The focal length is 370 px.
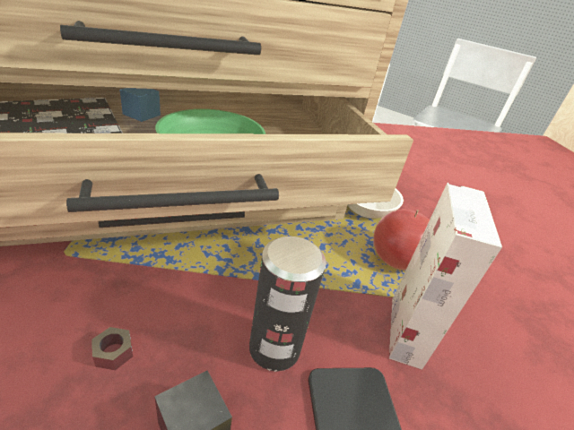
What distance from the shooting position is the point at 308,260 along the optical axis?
29.5 centimetres

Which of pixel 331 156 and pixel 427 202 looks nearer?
pixel 331 156

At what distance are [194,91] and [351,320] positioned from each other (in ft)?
1.31

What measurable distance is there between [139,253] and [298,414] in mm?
268

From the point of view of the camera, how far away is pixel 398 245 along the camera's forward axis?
460mm

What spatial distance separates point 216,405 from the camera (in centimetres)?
28.1

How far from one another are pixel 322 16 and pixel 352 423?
1.286 ft

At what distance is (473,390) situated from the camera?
373 millimetres

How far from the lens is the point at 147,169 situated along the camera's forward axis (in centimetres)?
30.8

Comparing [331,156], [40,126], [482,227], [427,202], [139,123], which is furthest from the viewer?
[427,202]

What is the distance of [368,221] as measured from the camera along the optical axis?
1.923ft

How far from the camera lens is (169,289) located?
0.42 meters

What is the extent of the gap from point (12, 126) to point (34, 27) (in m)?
0.15

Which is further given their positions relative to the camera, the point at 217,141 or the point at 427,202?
the point at 427,202

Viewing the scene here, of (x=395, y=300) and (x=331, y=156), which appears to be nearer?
(x=331, y=156)

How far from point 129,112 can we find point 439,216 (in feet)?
1.35

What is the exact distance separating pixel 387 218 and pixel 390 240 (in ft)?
0.11

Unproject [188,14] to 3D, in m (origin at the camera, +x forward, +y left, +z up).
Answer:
(0.339, 0.091, 0.186)

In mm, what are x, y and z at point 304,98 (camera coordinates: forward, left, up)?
(612, -29, 196)

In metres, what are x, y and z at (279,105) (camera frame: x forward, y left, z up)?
(0.611, 0.013, 0.184)

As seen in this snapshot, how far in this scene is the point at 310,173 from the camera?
0.36m

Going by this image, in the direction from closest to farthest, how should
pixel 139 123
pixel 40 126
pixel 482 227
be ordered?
pixel 482 227 < pixel 40 126 < pixel 139 123

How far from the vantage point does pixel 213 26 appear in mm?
351
